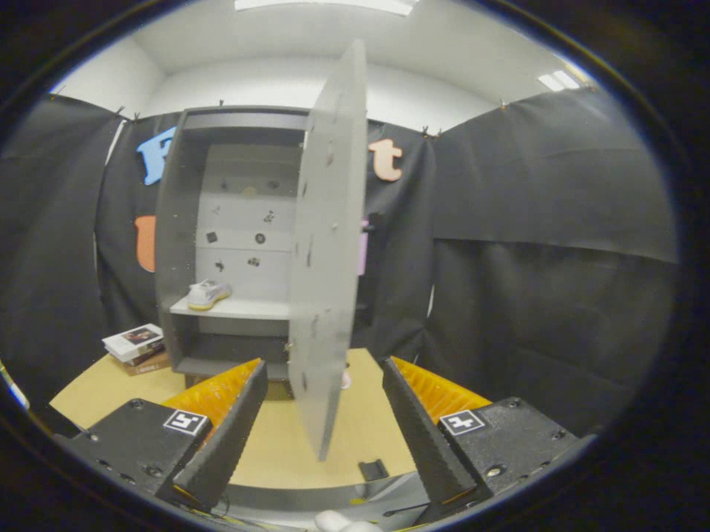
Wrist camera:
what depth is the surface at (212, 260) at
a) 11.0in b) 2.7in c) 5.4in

a

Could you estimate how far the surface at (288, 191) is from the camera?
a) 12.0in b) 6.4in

a

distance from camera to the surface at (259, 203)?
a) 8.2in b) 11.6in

b

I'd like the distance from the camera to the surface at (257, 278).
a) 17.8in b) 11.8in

b

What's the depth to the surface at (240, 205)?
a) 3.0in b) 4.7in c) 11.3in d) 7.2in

c

